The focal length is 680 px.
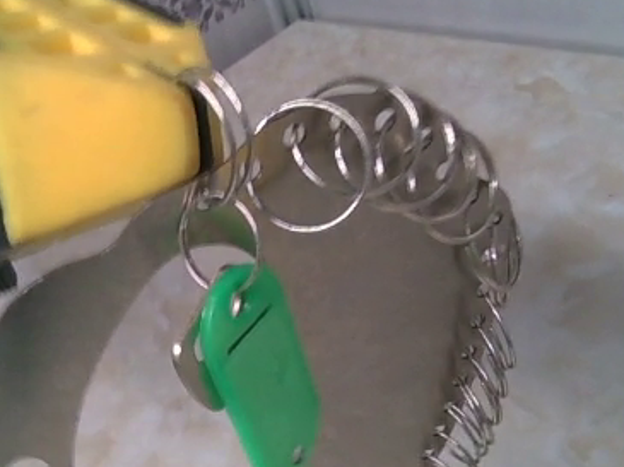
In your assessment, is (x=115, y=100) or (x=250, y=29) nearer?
(x=115, y=100)

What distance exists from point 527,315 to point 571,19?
0.35m

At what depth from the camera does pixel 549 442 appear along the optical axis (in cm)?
33.1

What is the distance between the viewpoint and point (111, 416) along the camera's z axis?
420mm

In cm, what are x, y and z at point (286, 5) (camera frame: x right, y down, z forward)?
(-3.4, -28.7, 87.2)

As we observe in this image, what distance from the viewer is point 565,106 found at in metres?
0.54

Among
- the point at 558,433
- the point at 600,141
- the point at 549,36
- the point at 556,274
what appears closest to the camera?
the point at 558,433

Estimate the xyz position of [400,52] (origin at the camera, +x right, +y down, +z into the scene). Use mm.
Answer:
(87, -180, 700)

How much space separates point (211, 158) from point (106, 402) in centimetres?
36.1

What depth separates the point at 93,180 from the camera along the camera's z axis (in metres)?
0.11

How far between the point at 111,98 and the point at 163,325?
382 mm

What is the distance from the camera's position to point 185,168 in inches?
4.50

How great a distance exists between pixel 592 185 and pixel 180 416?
30.7 centimetres

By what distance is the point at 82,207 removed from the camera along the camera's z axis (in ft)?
0.37

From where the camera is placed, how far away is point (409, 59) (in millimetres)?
680

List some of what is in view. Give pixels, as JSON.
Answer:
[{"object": "key", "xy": [262, 363]}]

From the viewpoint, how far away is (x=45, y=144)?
0.11 metres

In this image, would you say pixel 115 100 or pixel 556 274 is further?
pixel 556 274
